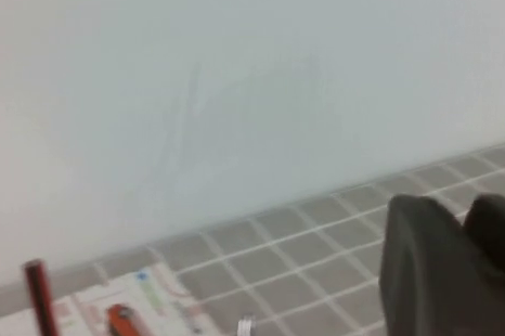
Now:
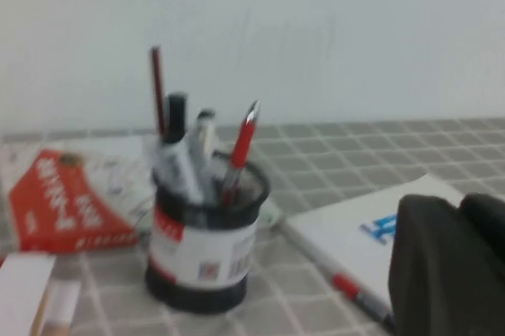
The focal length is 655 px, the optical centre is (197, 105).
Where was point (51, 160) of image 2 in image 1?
out of view
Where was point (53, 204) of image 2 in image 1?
out of view
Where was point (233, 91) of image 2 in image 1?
[184, 184]
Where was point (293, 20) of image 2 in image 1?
[251, 71]
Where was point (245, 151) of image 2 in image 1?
out of view
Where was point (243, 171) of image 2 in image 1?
out of view
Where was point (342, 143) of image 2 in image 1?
[348, 230]
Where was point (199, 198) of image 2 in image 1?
out of view
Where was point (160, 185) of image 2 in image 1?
out of view
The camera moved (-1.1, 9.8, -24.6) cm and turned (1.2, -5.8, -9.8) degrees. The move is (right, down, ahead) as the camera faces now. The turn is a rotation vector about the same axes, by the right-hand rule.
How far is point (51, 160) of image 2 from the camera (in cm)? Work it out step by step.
Same point in image 1: out of view, so can't triangulate
Depth by eye ≈ 63.9 cm
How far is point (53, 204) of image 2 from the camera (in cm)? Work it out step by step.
Same point in image 1: out of view, so can't triangulate
Depth by eye ≈ 57.0 cm
